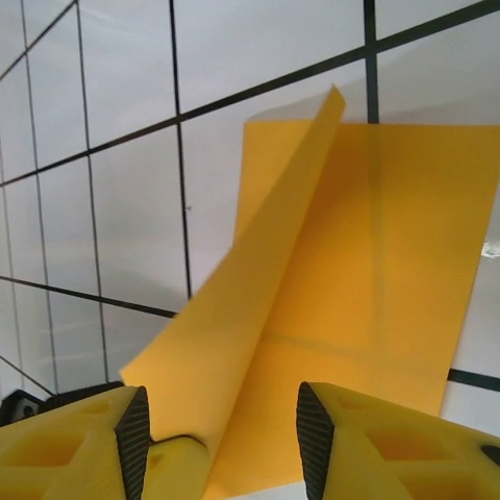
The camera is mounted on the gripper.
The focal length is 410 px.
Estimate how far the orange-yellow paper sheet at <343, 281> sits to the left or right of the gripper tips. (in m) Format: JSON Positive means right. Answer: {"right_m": 0.043}
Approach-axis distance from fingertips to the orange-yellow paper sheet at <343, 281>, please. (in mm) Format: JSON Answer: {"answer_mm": 56}
